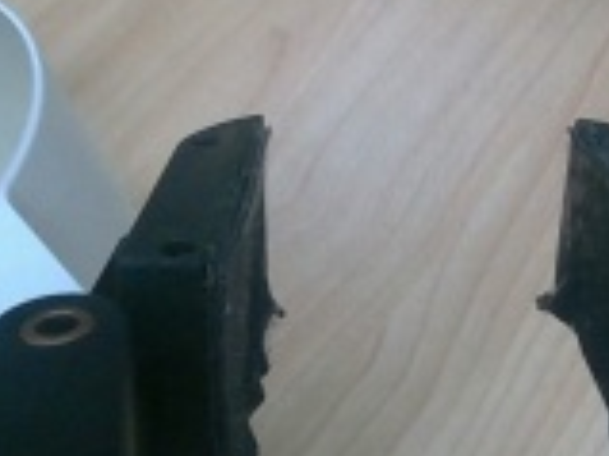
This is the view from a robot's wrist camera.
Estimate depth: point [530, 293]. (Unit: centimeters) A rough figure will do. 25 centimetres from the camera.
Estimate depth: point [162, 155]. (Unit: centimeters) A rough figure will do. 28 centimetres from the camera.
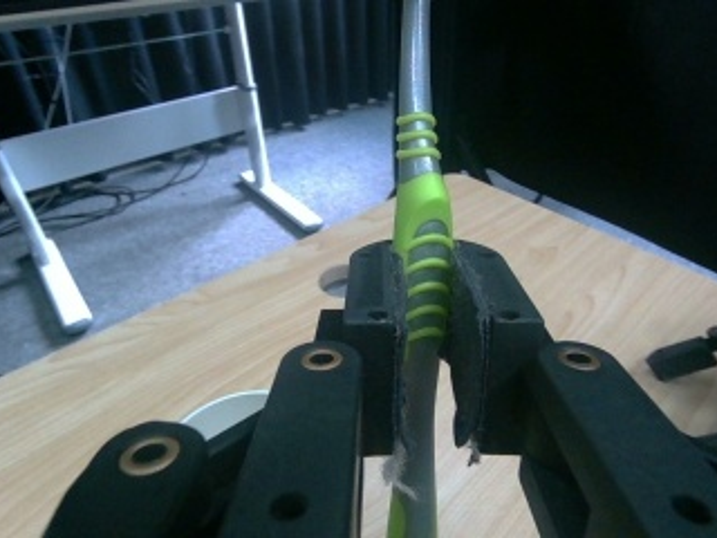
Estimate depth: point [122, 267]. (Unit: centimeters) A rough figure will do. 151 centimetres from the camera.
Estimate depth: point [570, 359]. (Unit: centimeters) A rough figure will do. 7 centimetres from the camera.
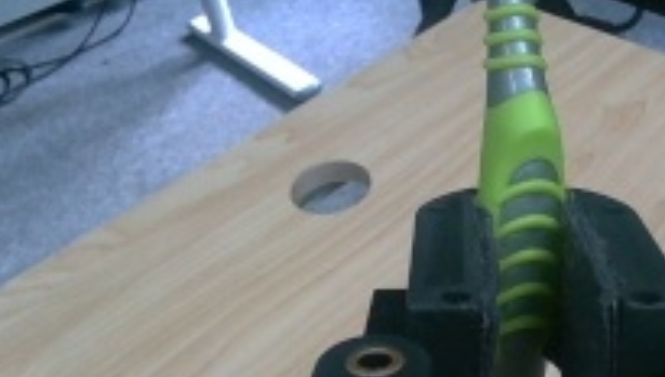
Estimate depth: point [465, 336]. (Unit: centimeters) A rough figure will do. 8 centimetres from the camera.
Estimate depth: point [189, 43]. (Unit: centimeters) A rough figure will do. 191 centimetres from the camera.
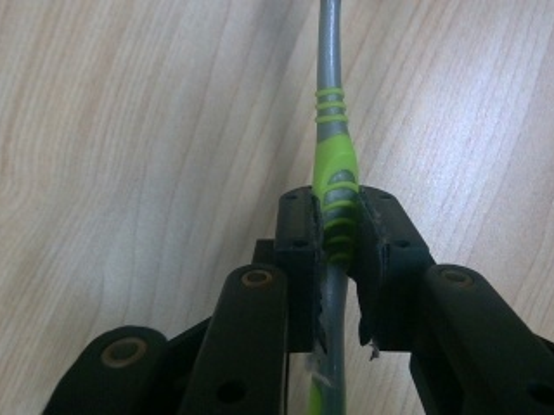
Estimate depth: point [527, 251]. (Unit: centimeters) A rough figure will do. 13 centimetres from the camera.
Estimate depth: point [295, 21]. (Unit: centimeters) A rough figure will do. 13 centimetres from the camera.
